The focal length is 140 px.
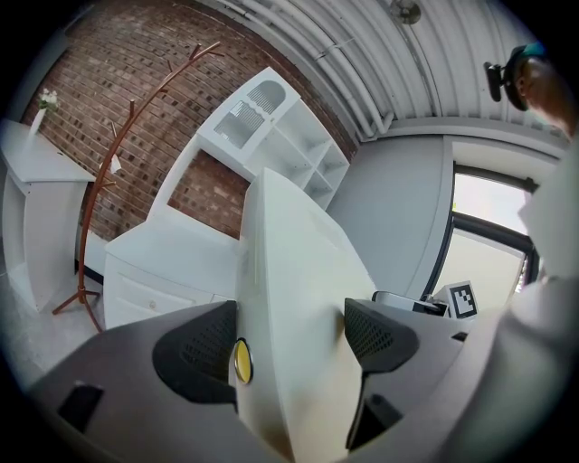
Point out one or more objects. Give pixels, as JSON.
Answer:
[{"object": "wooden coat stand", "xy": [107, 161]}, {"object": "small yellow disc", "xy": [242, 359]}, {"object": "brick wall", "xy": [118, 99]}]

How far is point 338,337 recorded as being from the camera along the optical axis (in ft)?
0.276

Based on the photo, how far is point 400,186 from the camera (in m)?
1.016

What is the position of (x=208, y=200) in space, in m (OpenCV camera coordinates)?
(-0.603, -0.233, 0.899)

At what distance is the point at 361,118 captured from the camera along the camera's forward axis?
3.574ft

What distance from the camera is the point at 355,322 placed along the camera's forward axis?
0.244 ft

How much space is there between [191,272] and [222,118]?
0.750 metres

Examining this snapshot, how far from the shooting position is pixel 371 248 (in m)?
1.010

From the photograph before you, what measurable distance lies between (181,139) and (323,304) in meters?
1.189

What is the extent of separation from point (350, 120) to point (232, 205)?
1558mm

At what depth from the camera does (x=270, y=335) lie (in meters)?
0.058

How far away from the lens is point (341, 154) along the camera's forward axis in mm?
1047

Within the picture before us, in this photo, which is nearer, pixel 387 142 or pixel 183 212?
pixel 183 212

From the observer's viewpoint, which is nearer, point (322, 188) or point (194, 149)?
point (194, 149)

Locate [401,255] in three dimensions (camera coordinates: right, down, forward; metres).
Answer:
(0.794, 0.169, 0.827)

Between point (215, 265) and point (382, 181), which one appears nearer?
point (215, 265)

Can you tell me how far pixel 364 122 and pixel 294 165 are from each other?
3.208ft

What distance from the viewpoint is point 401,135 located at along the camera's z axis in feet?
3.675
